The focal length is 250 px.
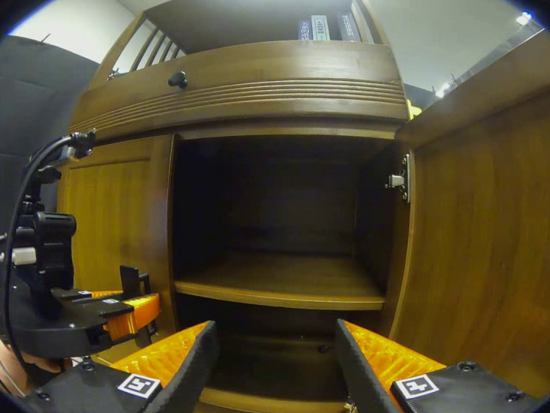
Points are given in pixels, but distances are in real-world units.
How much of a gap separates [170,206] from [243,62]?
0.728 ft

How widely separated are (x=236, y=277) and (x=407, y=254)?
240 millimetres

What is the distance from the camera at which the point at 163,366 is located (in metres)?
0.075

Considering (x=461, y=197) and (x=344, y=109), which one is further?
(x=344, y=109)

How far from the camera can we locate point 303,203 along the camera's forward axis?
0.574 meters

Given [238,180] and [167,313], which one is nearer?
[167,313]

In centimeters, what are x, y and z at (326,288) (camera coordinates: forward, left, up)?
(30.0, -6.9, -12.4)

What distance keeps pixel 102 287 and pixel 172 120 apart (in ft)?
0.928

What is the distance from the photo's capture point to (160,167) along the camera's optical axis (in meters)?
0.260

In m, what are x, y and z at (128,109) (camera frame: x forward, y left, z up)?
(0.272, 0.208, 0.162)

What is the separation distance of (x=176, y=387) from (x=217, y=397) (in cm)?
38.5

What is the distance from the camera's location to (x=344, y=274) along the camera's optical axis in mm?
367

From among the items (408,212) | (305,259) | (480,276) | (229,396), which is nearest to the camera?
(480,276)

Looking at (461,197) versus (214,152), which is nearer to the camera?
(461,197)

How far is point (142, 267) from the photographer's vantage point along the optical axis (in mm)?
261

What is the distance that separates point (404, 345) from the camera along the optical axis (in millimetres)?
170

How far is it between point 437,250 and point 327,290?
0.565 feet

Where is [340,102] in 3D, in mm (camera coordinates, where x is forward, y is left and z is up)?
(235, -71, 131)

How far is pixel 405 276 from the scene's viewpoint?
202 millimetres

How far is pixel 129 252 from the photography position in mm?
263

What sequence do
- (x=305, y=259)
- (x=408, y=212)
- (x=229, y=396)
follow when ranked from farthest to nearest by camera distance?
(x=305, y=259)
(x=229, y=396)
(x=408, y=212)

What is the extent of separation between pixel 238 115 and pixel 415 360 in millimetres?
283

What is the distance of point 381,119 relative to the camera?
233mm
